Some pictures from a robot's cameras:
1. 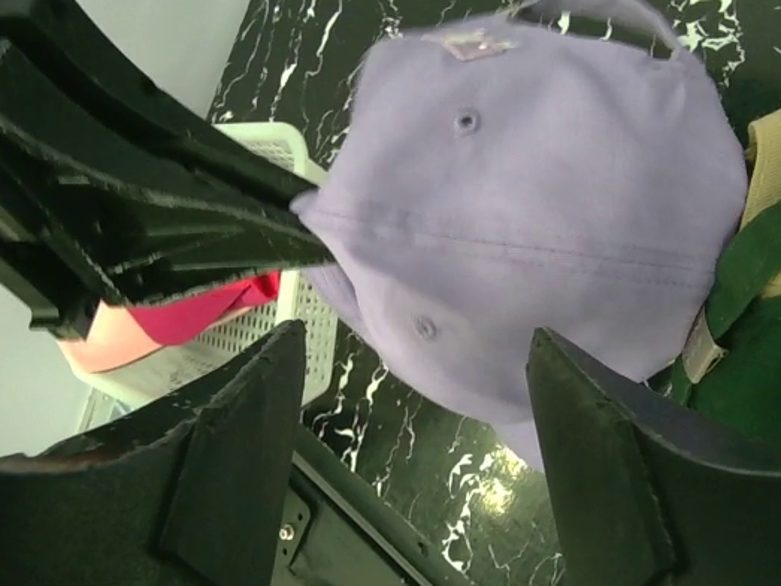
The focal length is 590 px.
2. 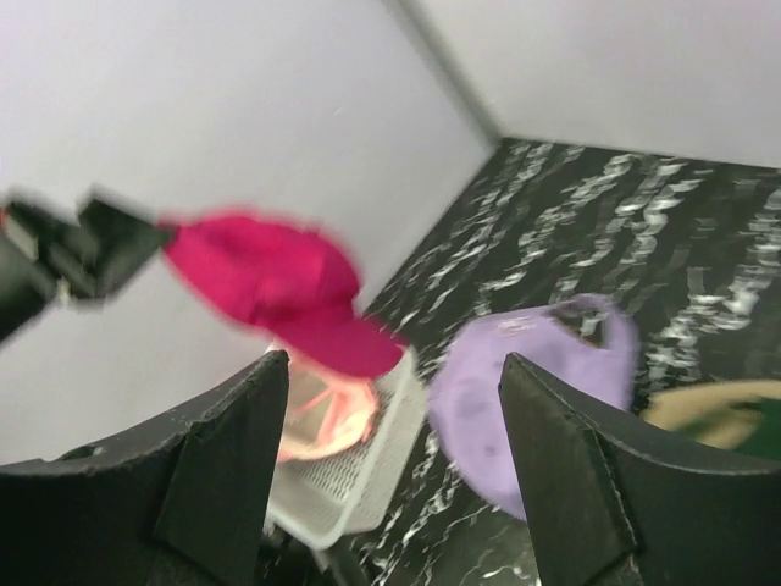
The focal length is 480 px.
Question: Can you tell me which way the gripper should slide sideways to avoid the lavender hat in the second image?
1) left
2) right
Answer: 1) left

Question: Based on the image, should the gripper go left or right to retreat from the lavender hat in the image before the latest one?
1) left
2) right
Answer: 1) left

